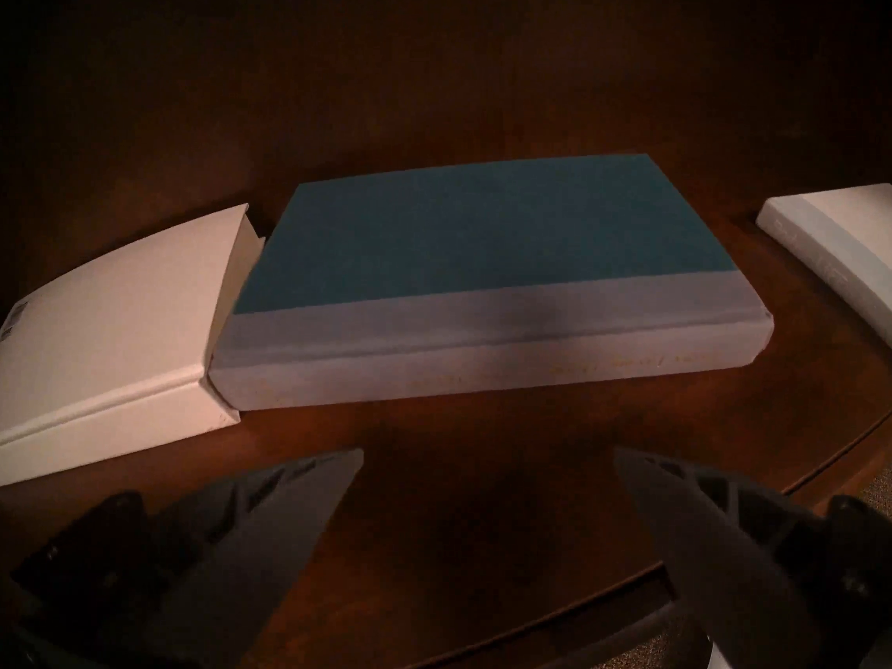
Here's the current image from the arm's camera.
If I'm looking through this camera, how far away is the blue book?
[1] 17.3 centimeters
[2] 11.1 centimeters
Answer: 1
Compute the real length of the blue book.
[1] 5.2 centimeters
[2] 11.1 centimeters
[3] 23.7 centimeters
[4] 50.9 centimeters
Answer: 3
